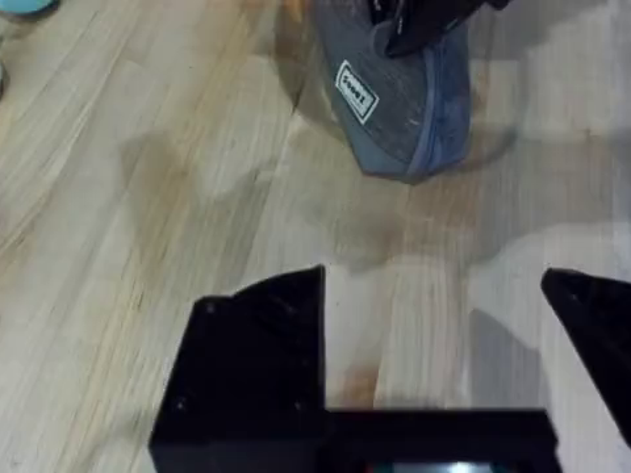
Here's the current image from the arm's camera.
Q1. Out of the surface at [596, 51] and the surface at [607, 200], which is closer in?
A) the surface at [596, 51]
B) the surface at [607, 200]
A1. B

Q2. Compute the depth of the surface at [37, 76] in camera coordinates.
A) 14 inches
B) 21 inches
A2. A

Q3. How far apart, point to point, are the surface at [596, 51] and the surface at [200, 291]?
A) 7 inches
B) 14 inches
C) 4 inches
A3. B

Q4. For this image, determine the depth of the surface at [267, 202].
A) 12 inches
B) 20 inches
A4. A

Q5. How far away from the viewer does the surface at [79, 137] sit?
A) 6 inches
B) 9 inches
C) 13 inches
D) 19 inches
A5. C

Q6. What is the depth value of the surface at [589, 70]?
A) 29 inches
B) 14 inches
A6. B

